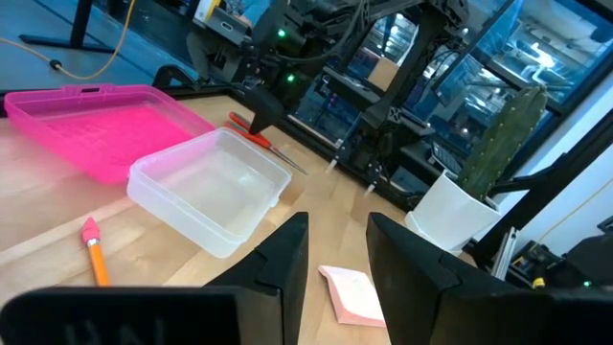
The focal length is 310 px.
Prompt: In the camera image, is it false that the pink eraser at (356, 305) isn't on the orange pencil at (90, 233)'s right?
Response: yes

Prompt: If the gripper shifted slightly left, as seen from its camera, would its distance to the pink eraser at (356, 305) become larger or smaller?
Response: larger

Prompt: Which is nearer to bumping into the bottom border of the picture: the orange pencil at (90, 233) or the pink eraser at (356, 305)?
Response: the pink eraser

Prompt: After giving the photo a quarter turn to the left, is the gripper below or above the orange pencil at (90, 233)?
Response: above

